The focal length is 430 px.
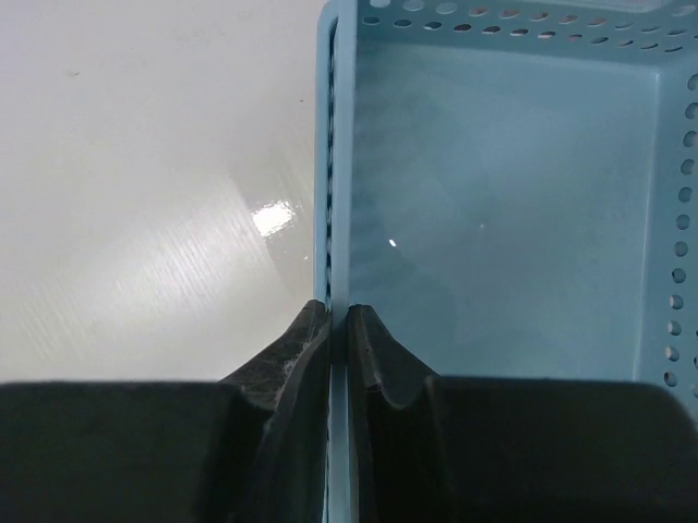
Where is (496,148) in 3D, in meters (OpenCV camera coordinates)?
(0.075, -0.057, 0.217)

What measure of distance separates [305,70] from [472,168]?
19.3 centimetres

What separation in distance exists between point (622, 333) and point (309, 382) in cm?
21.6

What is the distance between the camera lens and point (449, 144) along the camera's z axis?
21.5cm

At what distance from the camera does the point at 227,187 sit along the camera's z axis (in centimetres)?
34.7

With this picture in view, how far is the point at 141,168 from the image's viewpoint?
34.2 centimetres

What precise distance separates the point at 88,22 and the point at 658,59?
0.39 meters

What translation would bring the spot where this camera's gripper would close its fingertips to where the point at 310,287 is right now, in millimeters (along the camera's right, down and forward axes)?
(-30, 4, 206)

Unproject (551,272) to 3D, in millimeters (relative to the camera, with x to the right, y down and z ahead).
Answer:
(106, 7, 224)

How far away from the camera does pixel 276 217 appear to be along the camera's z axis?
35.0 centimetres

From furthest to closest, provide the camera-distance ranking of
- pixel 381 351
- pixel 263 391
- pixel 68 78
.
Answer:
pixel 68 78 > pixel 381 351 > pixel 263 391

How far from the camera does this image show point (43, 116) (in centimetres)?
33.6

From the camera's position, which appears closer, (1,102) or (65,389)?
(65,389)

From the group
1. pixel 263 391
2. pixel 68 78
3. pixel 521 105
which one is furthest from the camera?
pixel 68 78

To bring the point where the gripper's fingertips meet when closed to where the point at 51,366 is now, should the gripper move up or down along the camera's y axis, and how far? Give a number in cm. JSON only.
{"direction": "down", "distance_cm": 7.0}

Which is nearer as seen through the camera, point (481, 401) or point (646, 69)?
point (481, 401)

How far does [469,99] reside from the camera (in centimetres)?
21.4

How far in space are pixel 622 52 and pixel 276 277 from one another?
0.888 ft

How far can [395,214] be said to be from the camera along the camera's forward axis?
0.21 meters

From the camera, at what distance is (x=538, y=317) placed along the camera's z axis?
0.23 metres

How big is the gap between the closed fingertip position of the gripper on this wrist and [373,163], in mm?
93

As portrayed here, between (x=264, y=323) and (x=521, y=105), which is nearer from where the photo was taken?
(x=521, y=105)

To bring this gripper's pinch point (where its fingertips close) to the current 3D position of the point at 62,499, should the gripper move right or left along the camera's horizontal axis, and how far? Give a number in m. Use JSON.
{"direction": "left", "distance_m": 0.017}

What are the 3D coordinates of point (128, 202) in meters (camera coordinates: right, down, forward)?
(-0.181, -0.048, 0.345)

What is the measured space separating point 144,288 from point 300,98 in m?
0.20

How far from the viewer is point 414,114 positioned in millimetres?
213

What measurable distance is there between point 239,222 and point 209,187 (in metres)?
0.04
